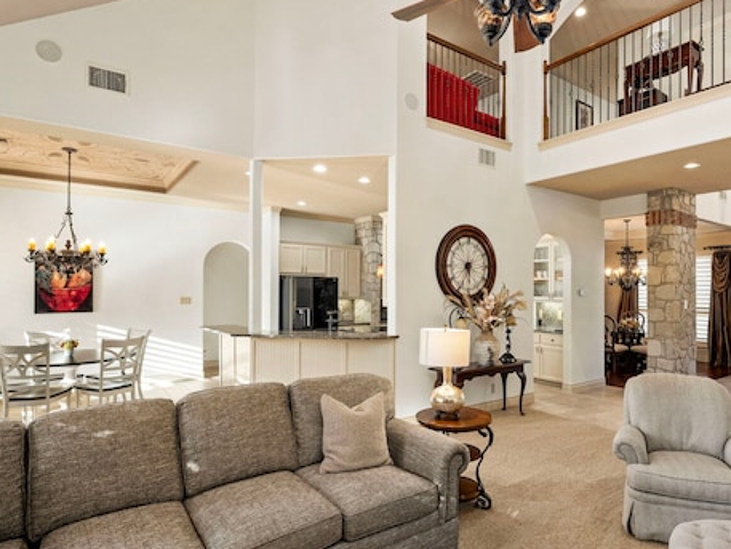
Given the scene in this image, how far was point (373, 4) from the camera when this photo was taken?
194 inches

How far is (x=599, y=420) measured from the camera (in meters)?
4.87

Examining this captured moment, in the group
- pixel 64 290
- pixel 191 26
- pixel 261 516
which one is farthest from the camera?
pixel 64 290

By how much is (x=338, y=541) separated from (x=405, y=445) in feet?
2.23

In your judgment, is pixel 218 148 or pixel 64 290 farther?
pixel 64 290

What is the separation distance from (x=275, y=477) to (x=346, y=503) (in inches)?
18.1

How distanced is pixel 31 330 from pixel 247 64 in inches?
183

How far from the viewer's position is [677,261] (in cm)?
583

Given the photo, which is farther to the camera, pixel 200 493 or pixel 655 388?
pixel 655 388

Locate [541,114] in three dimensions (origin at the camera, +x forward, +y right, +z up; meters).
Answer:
(5.74, 2.25, 2.03)

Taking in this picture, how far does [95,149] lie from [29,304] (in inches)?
103

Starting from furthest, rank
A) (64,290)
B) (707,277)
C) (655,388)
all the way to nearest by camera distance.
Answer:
(707,277), (64,290), (655,388)

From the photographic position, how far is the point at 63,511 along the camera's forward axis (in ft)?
6.78

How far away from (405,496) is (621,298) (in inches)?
373

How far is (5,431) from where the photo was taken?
2110 mm

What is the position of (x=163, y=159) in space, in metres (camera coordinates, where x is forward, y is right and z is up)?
(5.81, -2.31, 1.33)

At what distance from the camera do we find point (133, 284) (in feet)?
24.2

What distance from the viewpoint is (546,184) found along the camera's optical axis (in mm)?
5861

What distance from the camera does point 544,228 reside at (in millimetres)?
6042

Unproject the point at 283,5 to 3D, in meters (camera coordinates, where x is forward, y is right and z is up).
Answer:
(5.12, -0.82, 2.81)

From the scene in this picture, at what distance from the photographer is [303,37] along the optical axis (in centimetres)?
505

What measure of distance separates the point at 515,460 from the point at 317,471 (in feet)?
6.63

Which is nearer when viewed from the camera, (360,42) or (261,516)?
(261,516)
